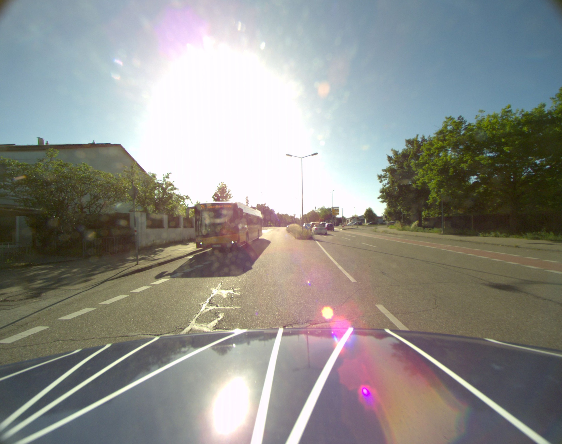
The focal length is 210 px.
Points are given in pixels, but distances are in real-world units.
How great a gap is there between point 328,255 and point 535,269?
279 inches

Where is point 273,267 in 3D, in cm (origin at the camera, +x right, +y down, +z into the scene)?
(-29, 176, 798)

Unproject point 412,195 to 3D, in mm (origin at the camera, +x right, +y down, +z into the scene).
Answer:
(17693, -3545, 27754)

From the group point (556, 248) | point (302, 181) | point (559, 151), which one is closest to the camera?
point (556, 248)

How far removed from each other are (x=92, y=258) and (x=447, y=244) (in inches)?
837

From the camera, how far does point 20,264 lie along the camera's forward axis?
845 centimetres

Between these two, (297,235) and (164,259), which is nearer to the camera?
(164,259)

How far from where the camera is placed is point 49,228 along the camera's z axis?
10.7 metres

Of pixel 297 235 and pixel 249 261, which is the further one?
pixel 297 235

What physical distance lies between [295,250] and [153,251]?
847 cm

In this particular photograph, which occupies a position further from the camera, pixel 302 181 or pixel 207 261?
pixel 302 181

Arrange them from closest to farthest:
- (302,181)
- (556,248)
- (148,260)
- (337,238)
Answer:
(148,260)
(556,248)
(337,238)
(302,181)

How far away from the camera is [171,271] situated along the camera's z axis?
7.84m

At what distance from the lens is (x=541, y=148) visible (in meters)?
15.0

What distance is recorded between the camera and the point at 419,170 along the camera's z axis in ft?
76.9

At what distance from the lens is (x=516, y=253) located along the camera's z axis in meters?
10.5

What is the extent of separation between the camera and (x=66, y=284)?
6.16 m

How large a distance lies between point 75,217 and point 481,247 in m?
22.7

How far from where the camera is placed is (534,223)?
1674cm

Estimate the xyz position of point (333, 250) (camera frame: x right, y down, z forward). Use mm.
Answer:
(2996, 1657, 11680)

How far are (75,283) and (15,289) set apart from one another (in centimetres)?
123

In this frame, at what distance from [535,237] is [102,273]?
25.8 meters

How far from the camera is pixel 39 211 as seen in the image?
33.8 feet
